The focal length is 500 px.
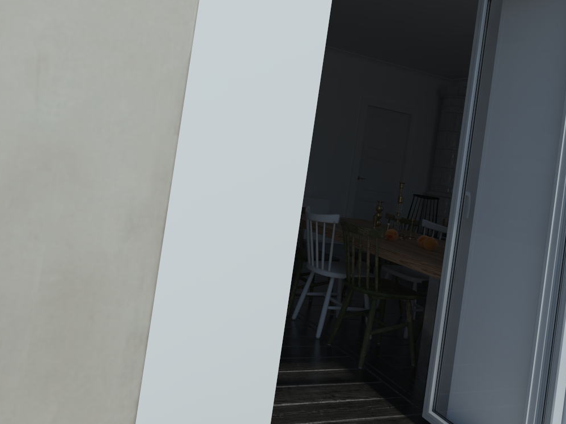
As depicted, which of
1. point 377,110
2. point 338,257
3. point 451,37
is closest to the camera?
point 451,37

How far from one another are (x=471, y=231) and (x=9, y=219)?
15.7 m

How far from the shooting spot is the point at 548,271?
188 centimetres

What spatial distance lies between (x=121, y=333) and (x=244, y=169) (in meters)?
0.42

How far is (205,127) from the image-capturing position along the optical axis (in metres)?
1.07

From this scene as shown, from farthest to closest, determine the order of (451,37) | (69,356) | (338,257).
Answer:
(338,257) > (451,37) > (69,356)

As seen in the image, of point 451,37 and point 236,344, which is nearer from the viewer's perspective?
point 236,344

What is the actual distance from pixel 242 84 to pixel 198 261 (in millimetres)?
402

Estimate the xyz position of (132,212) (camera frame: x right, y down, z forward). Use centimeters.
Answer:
(-28, 0, 94)

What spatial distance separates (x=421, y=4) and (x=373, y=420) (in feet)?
14.6

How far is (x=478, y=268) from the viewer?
49.8 feet

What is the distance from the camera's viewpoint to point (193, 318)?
112 centimetres

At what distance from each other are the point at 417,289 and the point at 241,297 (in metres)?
4.73

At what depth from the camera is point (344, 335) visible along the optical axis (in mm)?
3594

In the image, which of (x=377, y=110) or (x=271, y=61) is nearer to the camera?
(x=271, y=61)

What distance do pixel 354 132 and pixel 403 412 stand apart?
6070mm

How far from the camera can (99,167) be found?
0.91 m

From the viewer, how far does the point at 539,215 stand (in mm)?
15547

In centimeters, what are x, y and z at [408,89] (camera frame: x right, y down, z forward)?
(219, -212, 849)

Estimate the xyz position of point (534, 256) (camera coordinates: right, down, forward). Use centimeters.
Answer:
(765, 134, 1545)

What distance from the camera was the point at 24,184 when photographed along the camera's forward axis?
2.83ft

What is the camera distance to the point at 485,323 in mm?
15007

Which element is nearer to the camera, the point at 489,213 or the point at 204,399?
the point at 204,399
